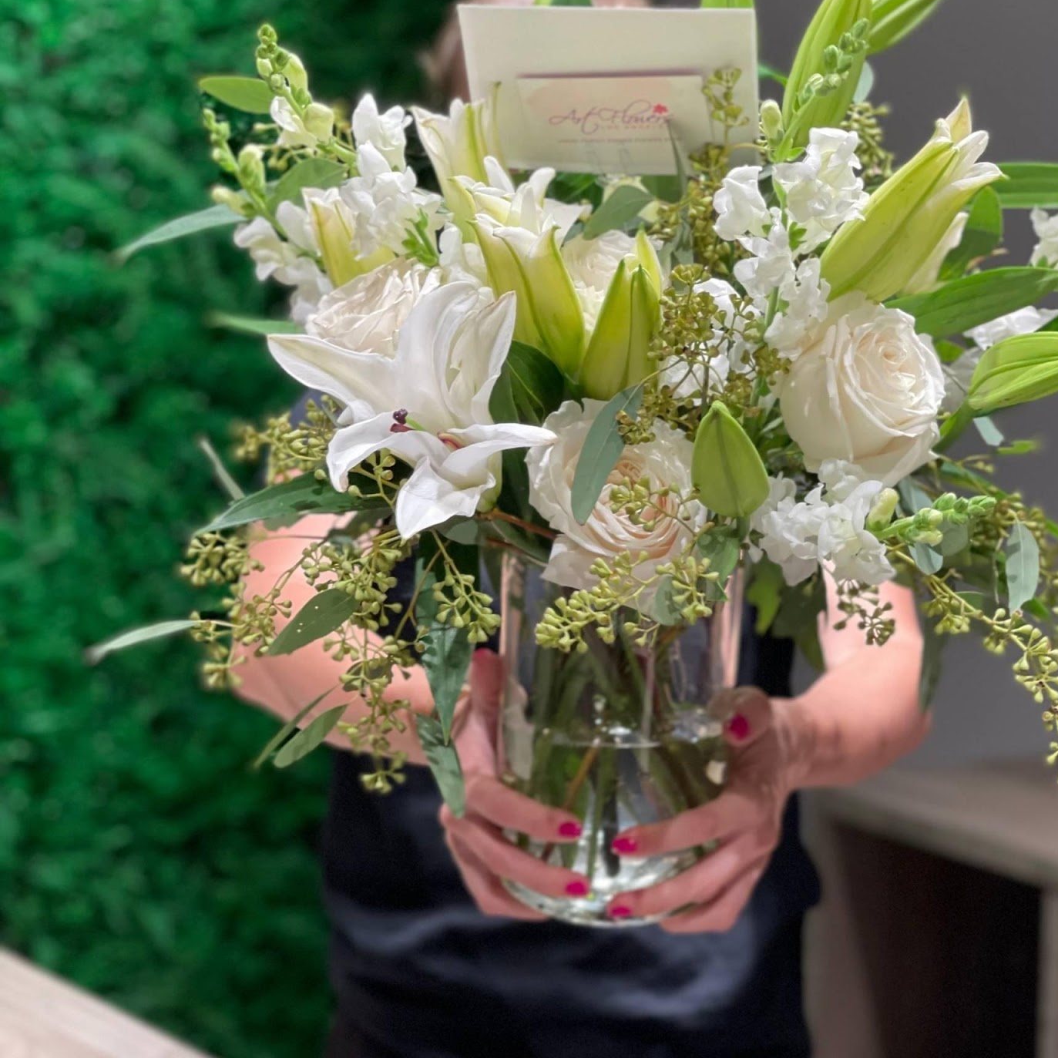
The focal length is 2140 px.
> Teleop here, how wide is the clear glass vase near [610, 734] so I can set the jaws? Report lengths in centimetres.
13cm
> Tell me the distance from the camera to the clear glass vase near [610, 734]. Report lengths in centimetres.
125cm
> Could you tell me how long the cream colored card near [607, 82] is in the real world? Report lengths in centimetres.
15cm
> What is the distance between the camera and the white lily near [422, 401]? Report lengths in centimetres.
104cm
